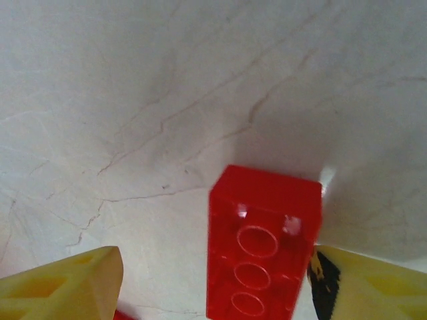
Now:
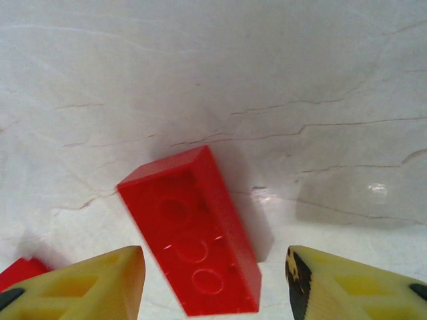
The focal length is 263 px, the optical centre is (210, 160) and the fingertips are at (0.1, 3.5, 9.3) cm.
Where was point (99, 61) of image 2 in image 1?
[30, 132]
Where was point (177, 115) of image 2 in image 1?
[87, 150]
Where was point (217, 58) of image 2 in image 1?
[83, 98]
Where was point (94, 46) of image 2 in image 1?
[22, 123]
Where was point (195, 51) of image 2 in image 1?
[69, 100]
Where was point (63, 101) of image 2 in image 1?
[29, 167]
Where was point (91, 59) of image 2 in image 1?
[26, 133]
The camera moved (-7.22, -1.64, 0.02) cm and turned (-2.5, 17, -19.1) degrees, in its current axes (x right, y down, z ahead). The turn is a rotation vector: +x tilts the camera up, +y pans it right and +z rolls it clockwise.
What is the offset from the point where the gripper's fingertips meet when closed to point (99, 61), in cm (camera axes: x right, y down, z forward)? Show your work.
Same point in image 1: (30, 132)
Lens distortion: small
Without the rotation = (30, 132) rotated by (2.5, -17, 19.1) degrees = (-90, 18)
Shift in x = -90 - 99 = -189 px
Pixels from centre = -90 - 210 = -300 px
Depth = (focal length · move right - pixels from centre · move ahead) / shift = (263 · (-7.22) - (-300) · 0.02) / (-189) = (-1898.86 - (-6)) / (-189) = -1892.86 / (-189) = 10.0 cm
Right of the camera = (x - centre x) · depth / focal length = (99 - 210) · 10.0 / 263 = -4.2 cm
Down from the camera = (y - centre y) · depth / focal length = (61 - 160) · 10.0 / 263 = -3.8 cm
Offset = (right, down, depth) - fingertips = (-4.2, -3.8, 10.0) - (0.1, 3.5, 9.3) = (-4.3, -7.3, 0.7) cm
Between the fingers? no
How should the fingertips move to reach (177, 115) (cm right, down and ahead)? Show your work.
Same point in image 1: (87, 150)
Lens distortion: small
Without the rotation = (87, 150) rotated by (2.5, -17, 19.1) degrees = (-11, 72)
Shift in x = -11 - 177 = -188 px
Pixels from centre = -11 - 210 = -221 px
Depth = (focal length · move right - pixels from centre · move ahead) / shift = (263 · (-7.22) - (-221) · 0.02) / (-188) = (-1898.86 - (-4.42)) / (-188) = -1894.44 / (-188) = 10.1 cm
Right of the camera = (x - centre x) · depth / focal length = (177 - 210) · 10.1 / 263 = -1.3 cm
Down from the camera = (y - centre y) · depth / focal length = (115 - 160) · 10.1 / 263 = -1.7 cm
Offset = (right, down, depth) - fingertips = (-1.3, -1.7, 10.1) - (0.1, 3.5, 9.3) = (-1.4, -5.2, 0.8) cm
Between the fingers? no
